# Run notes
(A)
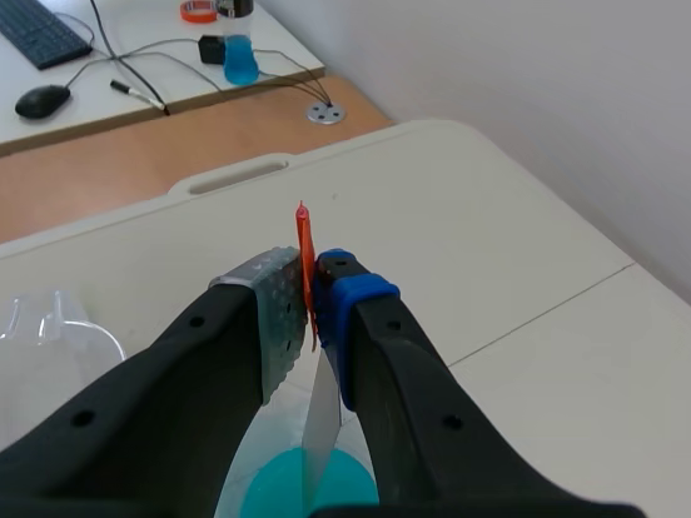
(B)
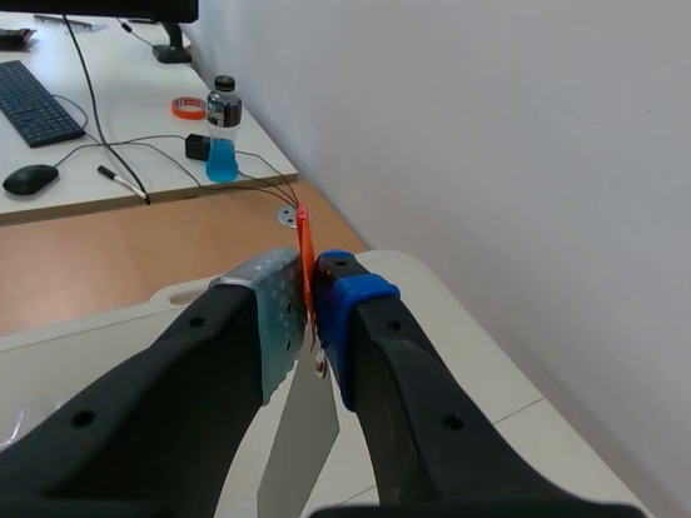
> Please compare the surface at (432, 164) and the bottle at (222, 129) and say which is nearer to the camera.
the surface at (432, 164)
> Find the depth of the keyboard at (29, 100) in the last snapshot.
112.7 cm
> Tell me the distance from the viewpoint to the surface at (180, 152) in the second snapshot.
111.3 cm
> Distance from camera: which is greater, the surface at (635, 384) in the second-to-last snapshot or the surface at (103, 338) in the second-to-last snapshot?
the surface at (635, 384) in the second-to-last snapshot
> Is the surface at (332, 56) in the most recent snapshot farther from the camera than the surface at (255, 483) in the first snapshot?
yep
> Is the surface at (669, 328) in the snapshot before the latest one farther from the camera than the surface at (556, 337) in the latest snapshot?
nope
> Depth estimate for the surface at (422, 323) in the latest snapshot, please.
57.8 cm
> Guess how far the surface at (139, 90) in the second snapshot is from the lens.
129.1 cm
